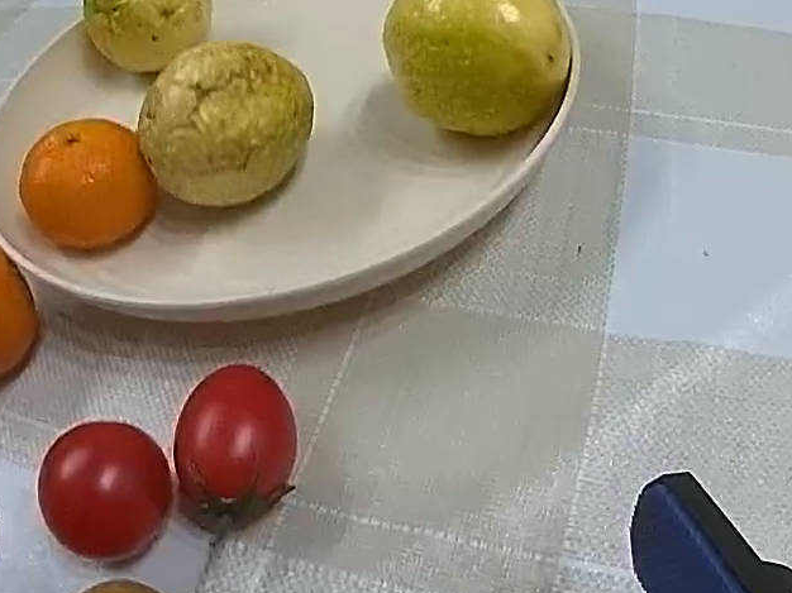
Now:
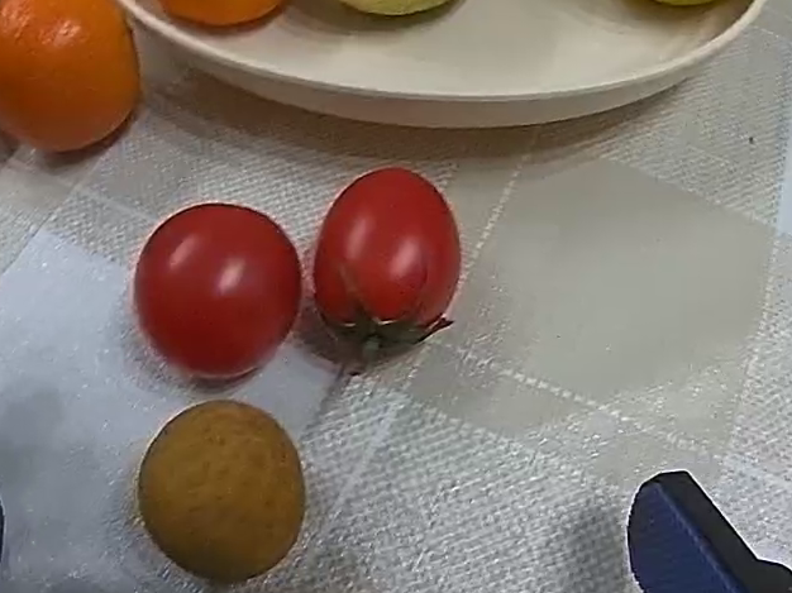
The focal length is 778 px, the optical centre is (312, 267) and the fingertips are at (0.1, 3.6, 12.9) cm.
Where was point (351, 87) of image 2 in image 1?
[190, 303]
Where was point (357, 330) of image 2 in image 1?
[211, 509]
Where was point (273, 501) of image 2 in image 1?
out of view
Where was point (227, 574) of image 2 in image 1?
out of view
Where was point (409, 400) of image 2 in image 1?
[274, 554]
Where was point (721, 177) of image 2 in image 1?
[549, 295]
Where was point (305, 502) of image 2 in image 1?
out of view
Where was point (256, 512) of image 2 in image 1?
out of view
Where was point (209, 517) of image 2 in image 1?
out of view
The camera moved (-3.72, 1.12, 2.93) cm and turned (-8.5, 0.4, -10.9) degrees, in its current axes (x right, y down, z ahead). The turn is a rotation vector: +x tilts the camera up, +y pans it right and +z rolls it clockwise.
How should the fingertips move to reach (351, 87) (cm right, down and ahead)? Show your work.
Same point in image 1: (190, 303)
Lens distortion: small
With the camera's turn undone = (190, 303) rotated by (8.5, -0.4, 10.9) degrees = (190, 163)
Shift in x = 190 - 351 = -161 px
Pixels from centre = 190 - 312 = -122 px
Depth = (focal length * move right - pixels from centre * move ahead) / shift = (778 * (-3.72) - (-122) * 2.93) / (-161) = (-2894.16 - (-357.46)) / (-161) = -2536.7 / (-161) = 15.8 cm
Right of the camera = (x - centre x) * depth / focal length = (351 - 312) * 15.8 / 778 = 0.8 cm
Down from the camera = (y - centre y) * depth / focal length = (87 - 267) * 15.8 / 778 = -3.7 cm
From the fingertips = (right, down, depth) - fingertips = (0.8, -3.7, 15.8) - (0.1, 3.6, 12.9) = (0.7, -7.3, 2.9) cm
Between the fingers? no
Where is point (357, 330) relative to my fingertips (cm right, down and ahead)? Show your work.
Same point in image 1: (211, 509)
Lens distortion: small
With the camera's turn undone = (211, 509) rotated by (8.5, -0.4, 10.9) degrees = (177, 365)
Shift in x = 177 - 357 = -180 px
Pixels from centre = 177 - 312 = -135 px
Depth = (focal length * move right - pixels from centre * move ahead) / shift = (778 * (-3.72) - (-135) * 2.93) / (-180) = (-2894.16 - (-395.55)) / (-180) = -2498.61 / (-180) = 13.9 cm
Right of the camera = (x - centre x) * depth / focal length = (357 - 312) * 13.9 / 778 = 0.8 cm
Down from the camera = (y - centre y) * depth / focal length = (330 - 267) * 13.9 / 778 = 1.1 cm
From the fingertips = (right, down, depth) - fingertips = (0.8, 1.1, 13.9) - (0.1, 3.6, 12.9) = (0.7, -2.5, 1.0) cm
Between the fingers? no
